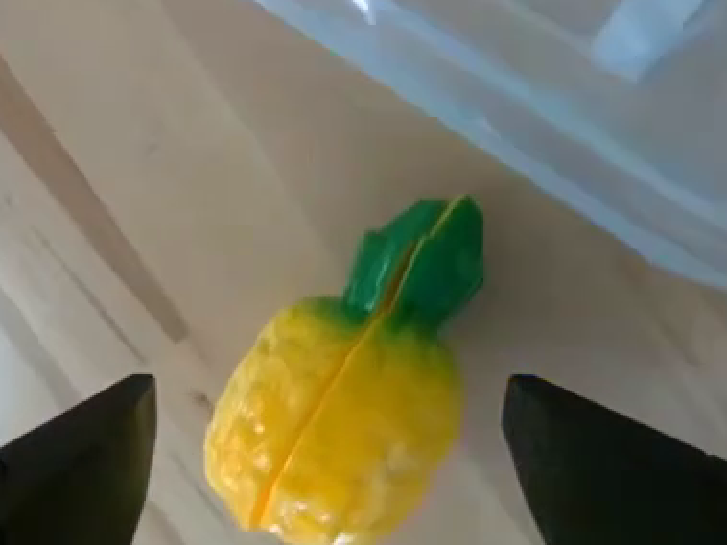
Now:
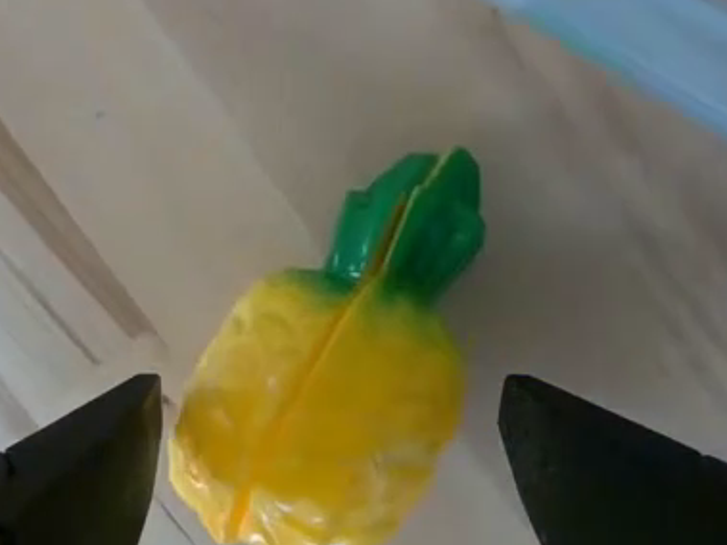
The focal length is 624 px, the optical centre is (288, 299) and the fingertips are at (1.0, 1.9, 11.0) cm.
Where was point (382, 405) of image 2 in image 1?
[386, 424]
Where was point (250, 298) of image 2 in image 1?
[275, 323]
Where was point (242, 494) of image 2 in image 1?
[265, 490]
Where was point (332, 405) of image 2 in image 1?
[343, 421]
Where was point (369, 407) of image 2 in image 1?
[375, 424]
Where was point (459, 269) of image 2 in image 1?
[461, 303]
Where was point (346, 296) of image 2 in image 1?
[358, 328]
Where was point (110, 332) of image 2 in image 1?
[155, 335]
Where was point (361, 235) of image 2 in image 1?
[375, 272]
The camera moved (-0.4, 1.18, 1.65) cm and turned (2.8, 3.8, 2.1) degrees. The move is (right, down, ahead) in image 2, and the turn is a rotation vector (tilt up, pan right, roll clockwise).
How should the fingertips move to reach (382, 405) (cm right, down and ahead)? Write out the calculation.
In image 1: (386, 424)
Lens distortion: small
Without the rotation = (386, 424) rotated by (-2.8, -3.8, -2.1) degrees = (350, 452)
Shift in y = 452 − 405 = 47 px
Pixels from centre = 452 − 299 = 153 px
Depth = (focal length × move down − pixels from centre × move ahead) ÷ shift = (624 × 1.18 − 153 × 1.65) ÷ 47 = (736.32 − 252.45) ÷ 47 = 483.87 ÷ 47 = 10.3 cm
Right of the camera = (x − centre x) × depth ÷ focal length = (382 − 288) × 10.3 ÷ 624 = 1.6 cm
Down from the camera = (y − centre y) × depth ÷ focal length = (405 − 299) × 10.3 ÷ 624 = 1.7 cm
From the fingertips = (right, down, depth) − fingertips = (1.6, 1.7, 10.3) − (1.0, 1.9, 11.0) = (0.6, -0.2, -0.7) cm
Is that point where the fingertips would close? yes
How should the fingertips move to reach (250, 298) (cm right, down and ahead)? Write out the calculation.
In image 1: (275, 323)
Lens distortion: small
Without the rotation = (275, 323) rotated by (-2.8, -3.8, -2.1) degrees = (235, 355)
Shift in y = 355 − 298 = 57 px
Pixels from centre = 355 − 299 = 56 px
Depth = (focal length × move down − pixels from centre × move ahead) ÷ shift = (624 × 1.18 − 56 × 1.65) ÷ 57 = (736.32 − 92.4) ÷ 57 = 643.92 ÷ 57 = 11.3 cm
Right of the camera = (x − centre x) × depth ÷ focal length = (250 − 288) × 11.3 ÷ 624 = -0.7 cm
Down from the camera = (y − centre y) × depth ÷ focal length = (298 − 299) × 11.3 ÷ 624 = 0.0 cm
From the fingertips = (right, down, depth) − fingertips = (-0.7, 0.0, 11.3) − (1.0, 1.9, 11.0) = (-1.7, -1.9, 0.3) cm
Is that point where the fingertips would close? maybe
